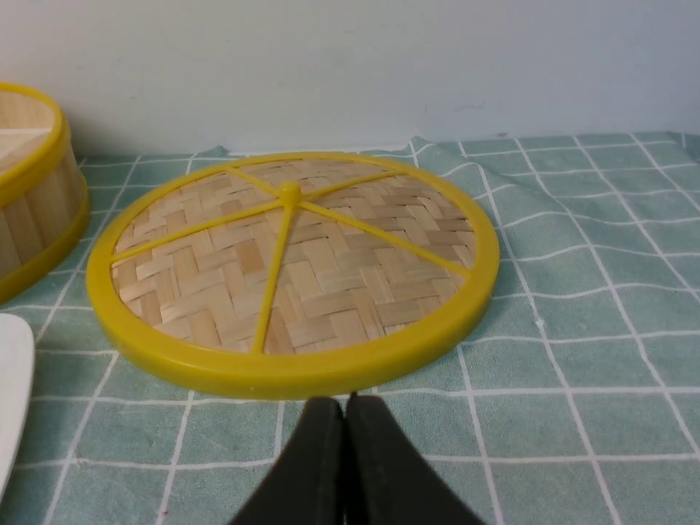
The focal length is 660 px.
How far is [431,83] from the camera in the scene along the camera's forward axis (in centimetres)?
57.8

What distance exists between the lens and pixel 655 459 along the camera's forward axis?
0.982 ft

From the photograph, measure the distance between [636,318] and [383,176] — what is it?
0.199 meters

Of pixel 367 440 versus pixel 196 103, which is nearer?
pixel 367 440

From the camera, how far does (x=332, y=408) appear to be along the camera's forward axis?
0.108m

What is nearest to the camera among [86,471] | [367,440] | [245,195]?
[367,440]

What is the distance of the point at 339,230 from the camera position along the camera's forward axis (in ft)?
1.381

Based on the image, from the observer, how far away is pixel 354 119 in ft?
1.958

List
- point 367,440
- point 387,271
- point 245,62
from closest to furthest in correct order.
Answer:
1. point 367,440
2. point 387,271
3. point 245,62

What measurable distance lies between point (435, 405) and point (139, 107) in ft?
1.327

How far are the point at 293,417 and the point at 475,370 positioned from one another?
97 millimetres

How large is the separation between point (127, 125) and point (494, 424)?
17.23 inches

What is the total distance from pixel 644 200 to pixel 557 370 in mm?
204

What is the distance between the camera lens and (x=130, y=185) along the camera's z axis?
0.554 metres

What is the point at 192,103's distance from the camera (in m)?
0.585

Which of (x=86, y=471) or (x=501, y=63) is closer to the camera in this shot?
(x=86, y=471)

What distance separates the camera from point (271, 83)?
575 mm

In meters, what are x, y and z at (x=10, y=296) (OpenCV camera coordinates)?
(-0.218, 0.022, 0.418)

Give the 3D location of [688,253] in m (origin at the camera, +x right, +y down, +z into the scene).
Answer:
(0.212, -0.006, 0.427)

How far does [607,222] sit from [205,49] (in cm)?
34.6

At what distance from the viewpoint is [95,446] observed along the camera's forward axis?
30.7 centimetres

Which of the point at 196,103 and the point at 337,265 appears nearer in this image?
the point at 337,265

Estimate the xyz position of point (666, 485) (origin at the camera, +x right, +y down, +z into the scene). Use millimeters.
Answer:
(135, 95, 288)
